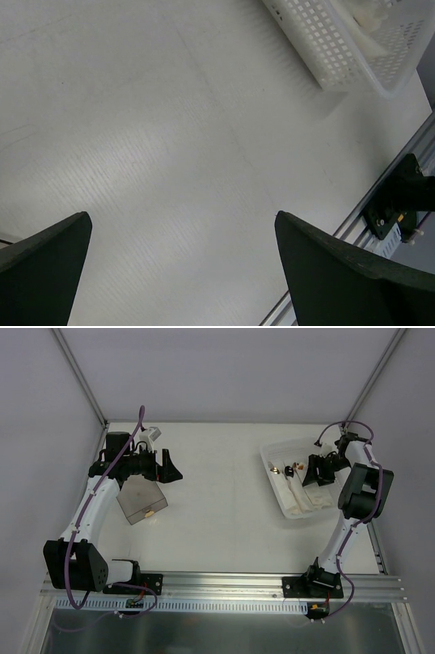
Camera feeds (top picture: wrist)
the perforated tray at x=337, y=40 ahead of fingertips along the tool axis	33.8 cm
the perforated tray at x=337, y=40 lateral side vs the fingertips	right
